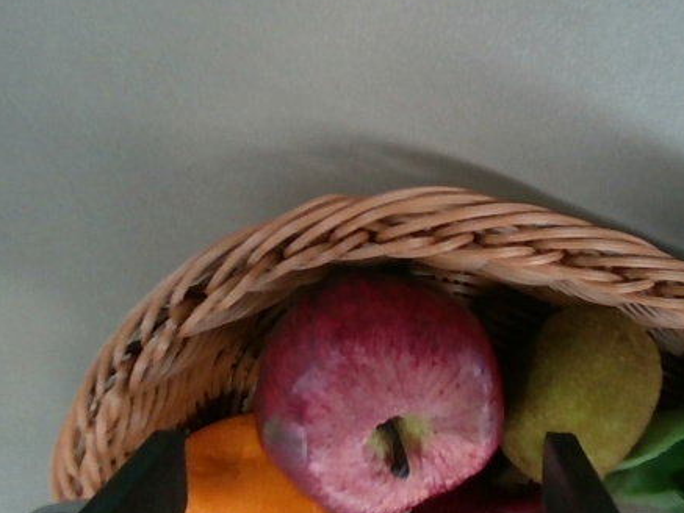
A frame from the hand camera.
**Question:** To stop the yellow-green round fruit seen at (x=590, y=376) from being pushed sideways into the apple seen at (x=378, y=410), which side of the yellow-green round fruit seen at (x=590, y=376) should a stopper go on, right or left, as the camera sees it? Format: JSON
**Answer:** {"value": "left"}

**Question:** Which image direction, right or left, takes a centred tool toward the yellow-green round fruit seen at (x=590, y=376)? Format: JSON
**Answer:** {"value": "right"}

